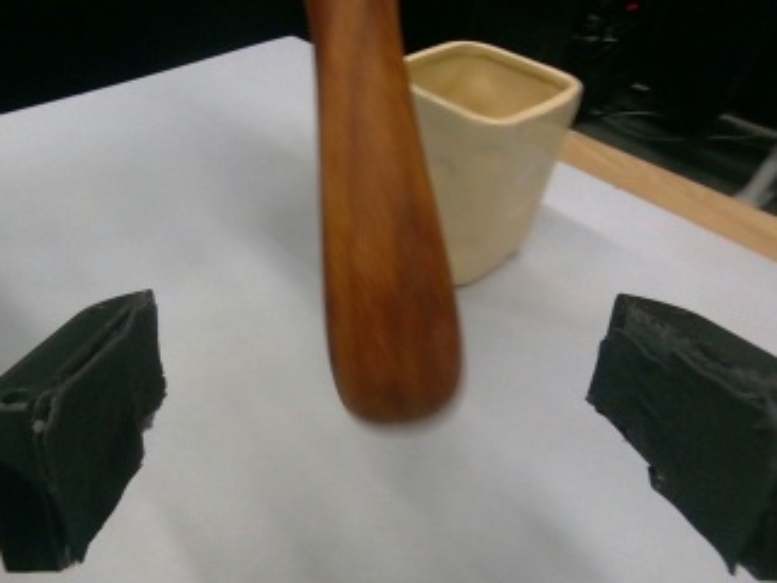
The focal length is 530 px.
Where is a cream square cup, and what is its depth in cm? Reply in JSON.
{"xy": [489, 146], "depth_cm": 24.3}
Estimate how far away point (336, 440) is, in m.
0.243
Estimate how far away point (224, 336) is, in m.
0.286
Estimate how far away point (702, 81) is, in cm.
146.2
